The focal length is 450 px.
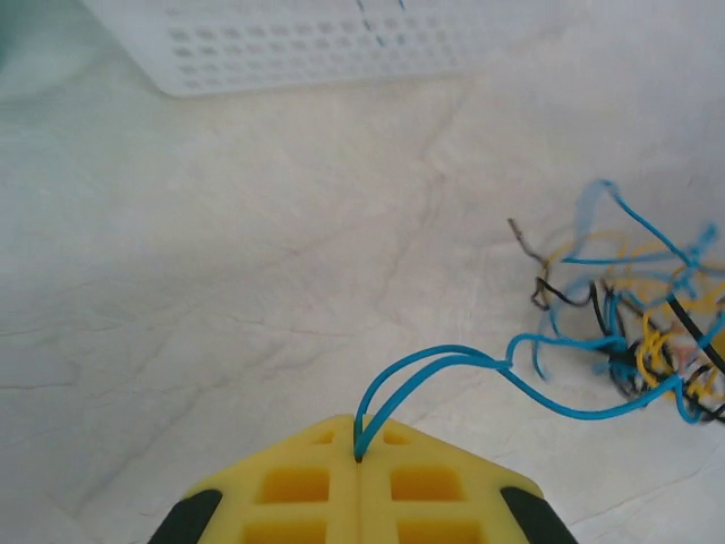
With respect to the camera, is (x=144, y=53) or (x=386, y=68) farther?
(x=386, y=68)

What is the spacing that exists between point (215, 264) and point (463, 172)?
0.15 metres

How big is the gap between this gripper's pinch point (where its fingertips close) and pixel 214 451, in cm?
12.1

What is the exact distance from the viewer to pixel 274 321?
21.2cm

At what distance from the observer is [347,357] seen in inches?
8.34

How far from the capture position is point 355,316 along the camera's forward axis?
0.719 ft

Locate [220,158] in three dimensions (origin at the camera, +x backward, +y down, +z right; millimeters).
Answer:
(-234, -61, -72)

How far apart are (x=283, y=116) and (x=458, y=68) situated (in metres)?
0.11

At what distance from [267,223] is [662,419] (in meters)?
0.23

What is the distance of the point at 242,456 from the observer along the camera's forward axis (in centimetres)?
19.0

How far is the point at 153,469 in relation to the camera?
0.18 metres

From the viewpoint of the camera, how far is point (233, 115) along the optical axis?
0.802 feet

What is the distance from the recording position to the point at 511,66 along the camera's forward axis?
0.29 meters

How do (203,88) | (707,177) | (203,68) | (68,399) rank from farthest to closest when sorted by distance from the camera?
(707,177) → (203,88) → (203,68) → (68,399)

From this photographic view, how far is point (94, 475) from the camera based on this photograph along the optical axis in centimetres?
17.8

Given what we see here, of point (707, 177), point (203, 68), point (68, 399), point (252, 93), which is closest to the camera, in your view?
point (68, 399)

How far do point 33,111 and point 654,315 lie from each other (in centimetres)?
35.1

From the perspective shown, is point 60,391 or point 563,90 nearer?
point 60,391

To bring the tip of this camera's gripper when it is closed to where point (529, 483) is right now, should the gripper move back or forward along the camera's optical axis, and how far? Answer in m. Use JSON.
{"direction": "back", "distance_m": 0.027}

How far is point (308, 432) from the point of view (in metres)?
0.08

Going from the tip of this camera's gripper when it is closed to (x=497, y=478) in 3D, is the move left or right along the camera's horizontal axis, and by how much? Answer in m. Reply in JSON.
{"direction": "right", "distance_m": 0.020}

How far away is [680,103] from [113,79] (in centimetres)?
36.8

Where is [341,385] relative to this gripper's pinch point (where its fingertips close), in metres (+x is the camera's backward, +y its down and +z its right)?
(-0.114, 0.017, -0.008)

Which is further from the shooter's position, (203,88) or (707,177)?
(707,177)

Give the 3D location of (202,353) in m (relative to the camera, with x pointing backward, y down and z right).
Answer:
(-0.201, 0.036, -0.070)

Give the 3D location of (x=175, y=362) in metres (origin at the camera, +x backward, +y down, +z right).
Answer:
(-0.198, 0.040, -0.081)
